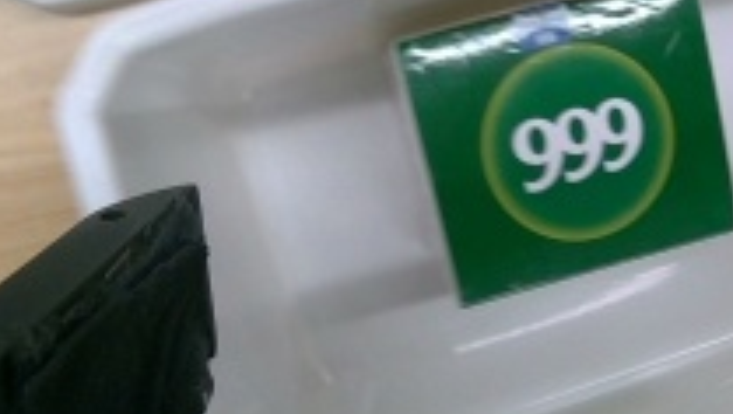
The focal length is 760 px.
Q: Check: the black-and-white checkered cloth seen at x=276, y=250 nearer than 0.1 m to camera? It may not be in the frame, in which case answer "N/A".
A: N/A
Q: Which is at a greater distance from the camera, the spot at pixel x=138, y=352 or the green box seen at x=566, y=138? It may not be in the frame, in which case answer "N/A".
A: The green box seen at x=566, y=138, it's more distant.
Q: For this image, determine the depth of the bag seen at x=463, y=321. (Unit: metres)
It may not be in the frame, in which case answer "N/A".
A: N/A
